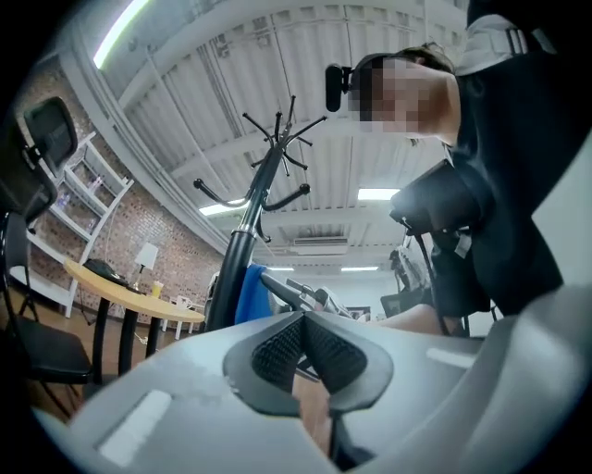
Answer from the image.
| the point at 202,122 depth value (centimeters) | 146 |
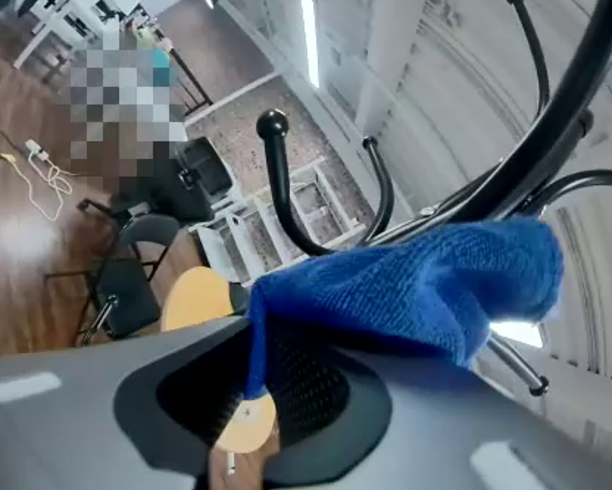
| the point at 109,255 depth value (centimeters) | 72 |
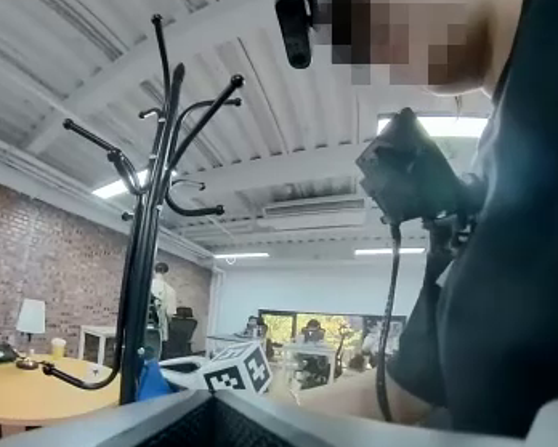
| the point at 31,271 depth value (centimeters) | 186 |
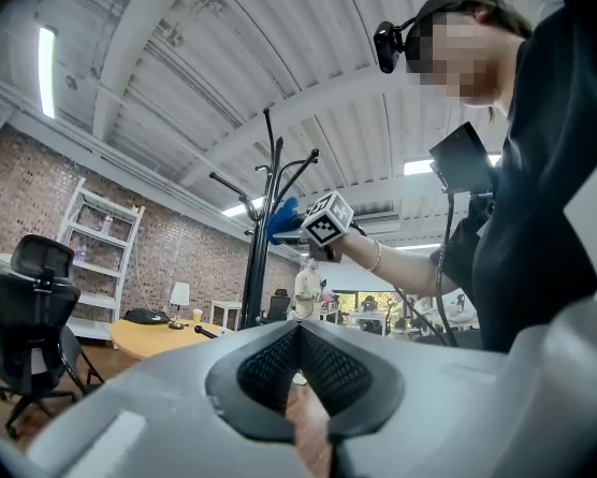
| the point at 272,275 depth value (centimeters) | 480 |
